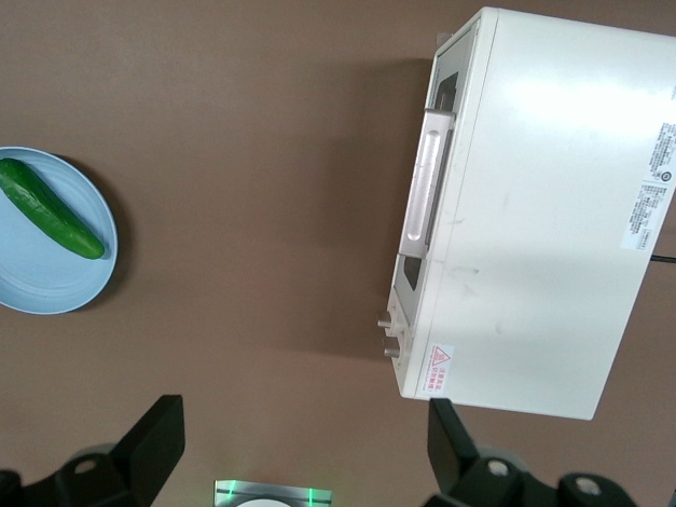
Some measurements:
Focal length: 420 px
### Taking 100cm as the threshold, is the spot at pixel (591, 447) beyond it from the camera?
No

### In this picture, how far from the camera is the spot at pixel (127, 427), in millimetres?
655mm

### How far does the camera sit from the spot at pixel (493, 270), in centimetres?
37.9cm

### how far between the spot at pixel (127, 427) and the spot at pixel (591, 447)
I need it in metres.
0.758m

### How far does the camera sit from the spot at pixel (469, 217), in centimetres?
36.6cm

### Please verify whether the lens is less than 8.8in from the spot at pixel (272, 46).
No

